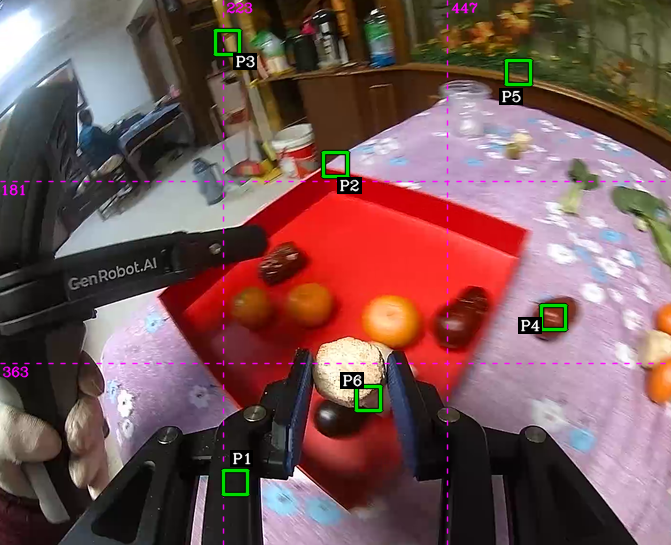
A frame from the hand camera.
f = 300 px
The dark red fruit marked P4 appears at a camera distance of 156 mm.
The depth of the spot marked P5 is 837 mm.
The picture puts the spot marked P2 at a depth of 392 mm.
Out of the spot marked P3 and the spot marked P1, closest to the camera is the spot marked P1.
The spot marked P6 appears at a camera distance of 107 mm.
